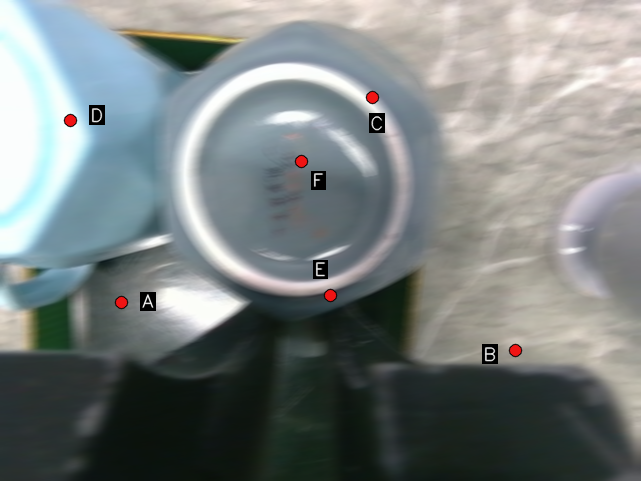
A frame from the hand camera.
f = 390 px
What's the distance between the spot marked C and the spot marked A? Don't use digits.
eighteen centimetres
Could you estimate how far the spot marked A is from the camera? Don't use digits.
twenty centimetres
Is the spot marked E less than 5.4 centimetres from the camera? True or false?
false
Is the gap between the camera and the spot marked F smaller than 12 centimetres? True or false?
true
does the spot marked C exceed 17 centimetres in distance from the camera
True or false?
false
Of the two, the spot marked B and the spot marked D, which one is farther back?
the spot marked B
